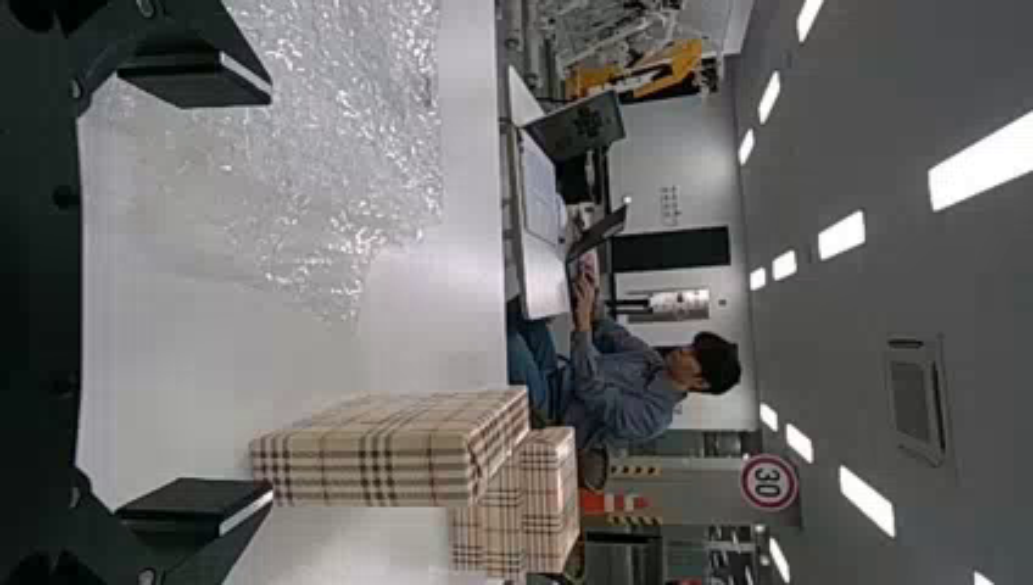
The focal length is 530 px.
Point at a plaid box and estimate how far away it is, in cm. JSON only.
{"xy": [410, 452], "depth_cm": 21.7}
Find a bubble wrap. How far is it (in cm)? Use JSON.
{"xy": [288, 186], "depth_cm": 25.8}
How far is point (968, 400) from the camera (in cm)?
296.9
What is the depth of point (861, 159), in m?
4.151
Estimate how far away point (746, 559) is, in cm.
721.8
